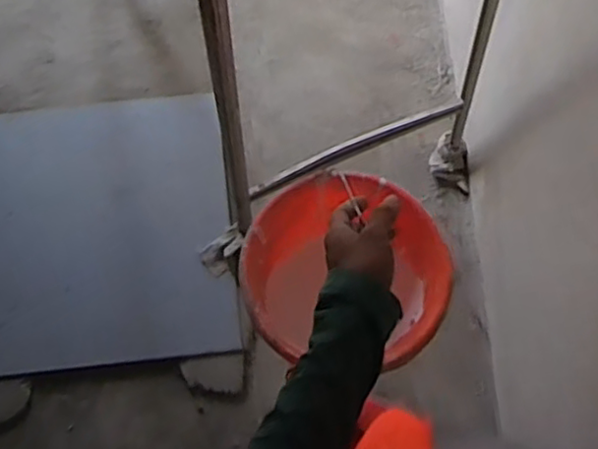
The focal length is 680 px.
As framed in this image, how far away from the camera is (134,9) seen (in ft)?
5.356

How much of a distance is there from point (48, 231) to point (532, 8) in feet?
3.453

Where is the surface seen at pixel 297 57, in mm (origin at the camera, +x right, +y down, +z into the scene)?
(-4, -394, 1616)

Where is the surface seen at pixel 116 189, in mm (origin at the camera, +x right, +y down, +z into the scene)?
(-399, -76, 1476)

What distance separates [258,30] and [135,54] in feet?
1.006

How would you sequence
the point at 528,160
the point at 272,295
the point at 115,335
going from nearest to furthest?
1. the point at 272,295
2. the point at 528,160
3. the point at 115,335

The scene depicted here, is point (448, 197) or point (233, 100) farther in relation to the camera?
point (448, 197)

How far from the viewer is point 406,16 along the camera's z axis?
65.23 inches

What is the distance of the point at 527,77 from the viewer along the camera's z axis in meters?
1.265

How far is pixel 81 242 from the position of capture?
1455mm

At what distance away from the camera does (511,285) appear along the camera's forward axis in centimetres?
137.1

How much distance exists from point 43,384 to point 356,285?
1101 millimetres

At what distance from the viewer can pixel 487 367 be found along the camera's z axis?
1497 millimetres

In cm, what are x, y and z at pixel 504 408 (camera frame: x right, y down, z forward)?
(42.8, 38.4, 145.0)

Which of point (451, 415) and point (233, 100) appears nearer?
point (233, 100)

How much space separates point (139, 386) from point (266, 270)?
718 millimetres

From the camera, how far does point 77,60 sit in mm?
1595

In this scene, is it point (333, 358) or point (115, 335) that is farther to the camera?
point (115, 335)

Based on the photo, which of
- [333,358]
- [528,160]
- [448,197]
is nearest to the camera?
[333,358]

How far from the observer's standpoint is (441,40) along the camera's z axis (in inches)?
65.32

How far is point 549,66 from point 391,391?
745 millimetres

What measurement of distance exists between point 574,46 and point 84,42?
3.577 feet

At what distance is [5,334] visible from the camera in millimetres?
1398
